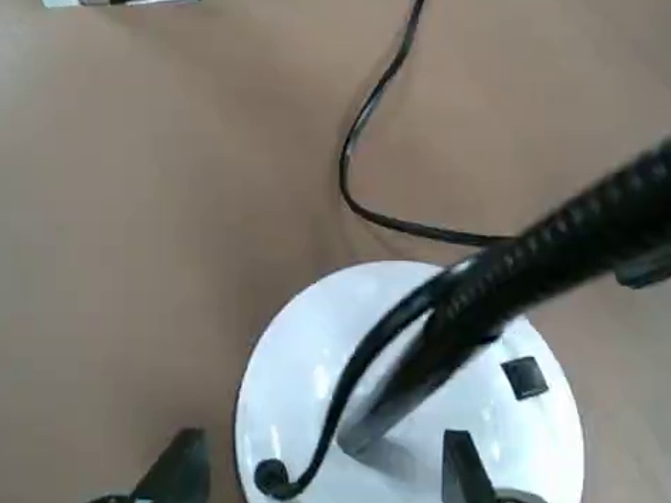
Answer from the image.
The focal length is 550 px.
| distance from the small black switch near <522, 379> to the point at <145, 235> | 17.0 cm |
